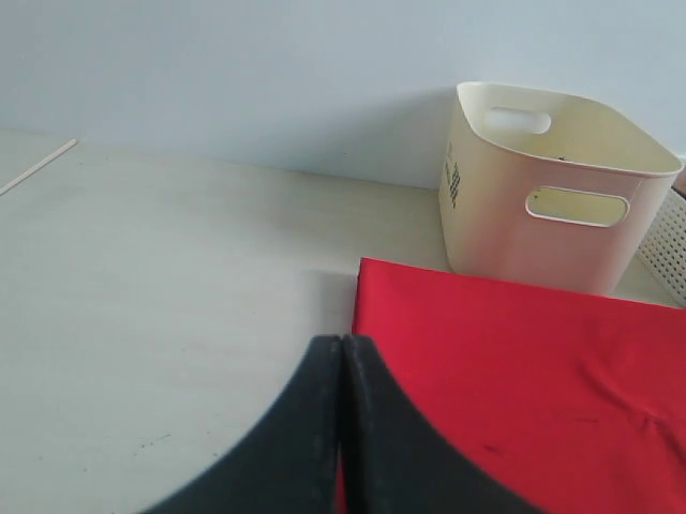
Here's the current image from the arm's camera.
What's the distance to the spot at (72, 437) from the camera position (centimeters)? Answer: 31.5
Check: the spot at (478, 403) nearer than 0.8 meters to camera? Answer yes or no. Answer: yes
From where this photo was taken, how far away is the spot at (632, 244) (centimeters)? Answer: 45.0
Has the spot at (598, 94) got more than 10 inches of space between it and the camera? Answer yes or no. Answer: yes
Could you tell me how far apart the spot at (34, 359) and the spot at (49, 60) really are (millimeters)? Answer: 417
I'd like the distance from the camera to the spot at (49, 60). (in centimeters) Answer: 63.1
